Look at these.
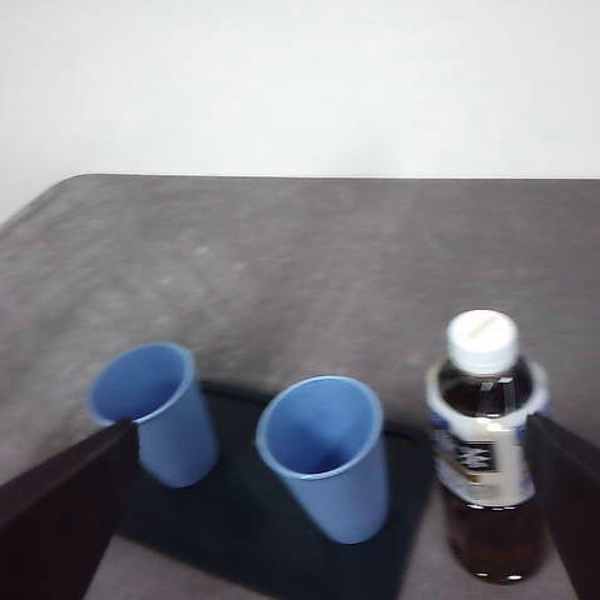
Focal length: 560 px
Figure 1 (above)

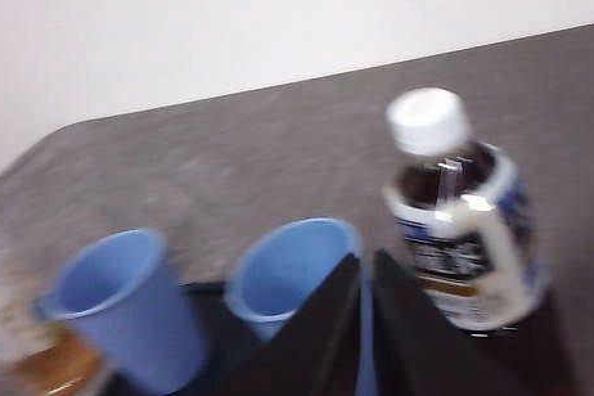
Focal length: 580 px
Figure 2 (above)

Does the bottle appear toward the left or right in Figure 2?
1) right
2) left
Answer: 1
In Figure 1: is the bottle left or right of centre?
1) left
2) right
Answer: 2
